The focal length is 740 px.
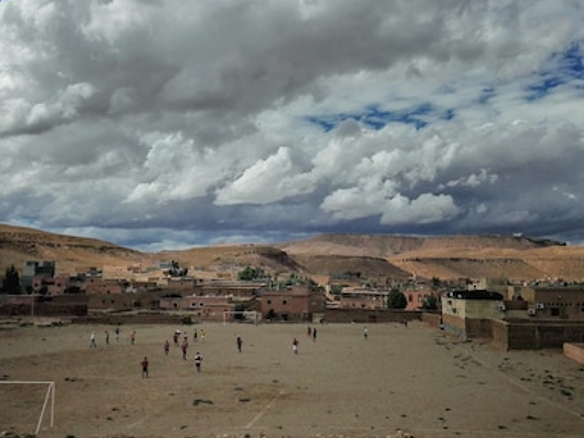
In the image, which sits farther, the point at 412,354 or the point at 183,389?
the point at 412,354

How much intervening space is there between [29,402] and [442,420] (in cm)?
1928

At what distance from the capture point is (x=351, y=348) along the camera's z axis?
60.2 metres

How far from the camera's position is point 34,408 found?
3405 cm

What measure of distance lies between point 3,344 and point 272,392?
106ft

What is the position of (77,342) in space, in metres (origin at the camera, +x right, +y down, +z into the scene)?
(-18.71, 10.75, 63.95)

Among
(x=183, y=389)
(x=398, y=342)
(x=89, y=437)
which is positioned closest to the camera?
(x=89, y=437)

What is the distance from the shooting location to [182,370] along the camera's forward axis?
47.3 metres

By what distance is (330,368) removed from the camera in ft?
158

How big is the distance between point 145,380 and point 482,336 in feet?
112

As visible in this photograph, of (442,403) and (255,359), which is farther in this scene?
(255,359)

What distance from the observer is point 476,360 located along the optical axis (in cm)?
5146

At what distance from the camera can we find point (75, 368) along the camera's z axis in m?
47.4

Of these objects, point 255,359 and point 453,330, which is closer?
point 255,359

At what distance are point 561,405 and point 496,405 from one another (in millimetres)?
2931

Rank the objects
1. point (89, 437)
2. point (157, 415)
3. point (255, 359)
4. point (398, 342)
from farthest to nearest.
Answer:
point (398, 342) → point (255, 359) → point (157, 415) → point (89, 437)

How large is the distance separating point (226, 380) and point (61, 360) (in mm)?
14699

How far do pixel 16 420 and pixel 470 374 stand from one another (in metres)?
25.9

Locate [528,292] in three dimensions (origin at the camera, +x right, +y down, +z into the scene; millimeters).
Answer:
(22618, 6969, 73911)

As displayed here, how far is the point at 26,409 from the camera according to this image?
33.7 metres

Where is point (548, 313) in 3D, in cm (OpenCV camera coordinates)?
(2364, 869, 7152)

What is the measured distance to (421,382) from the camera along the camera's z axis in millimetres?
41849

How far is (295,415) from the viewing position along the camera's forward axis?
107ft
